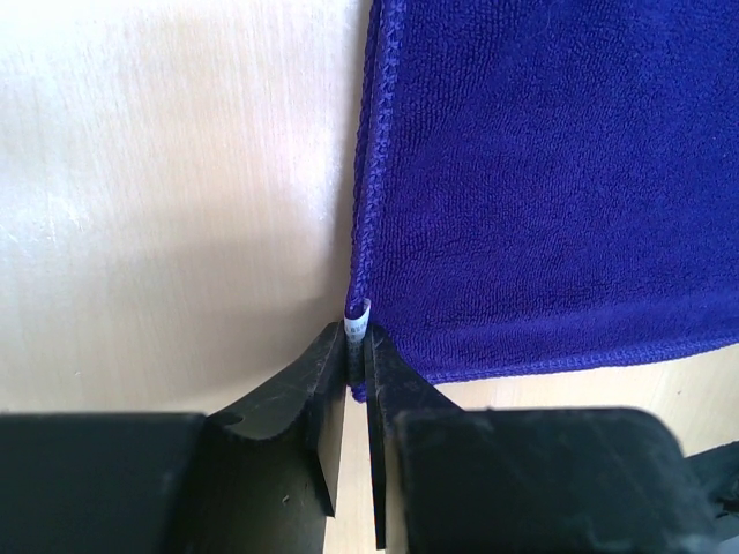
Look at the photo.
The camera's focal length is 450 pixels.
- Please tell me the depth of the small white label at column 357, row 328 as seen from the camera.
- 14cm
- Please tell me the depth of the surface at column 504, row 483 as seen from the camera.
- 3cm
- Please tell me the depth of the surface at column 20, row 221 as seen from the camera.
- 10cm
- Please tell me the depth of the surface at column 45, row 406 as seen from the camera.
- 13cm
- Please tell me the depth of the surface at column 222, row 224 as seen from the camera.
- 12cm
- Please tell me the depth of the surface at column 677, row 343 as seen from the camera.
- 19cm
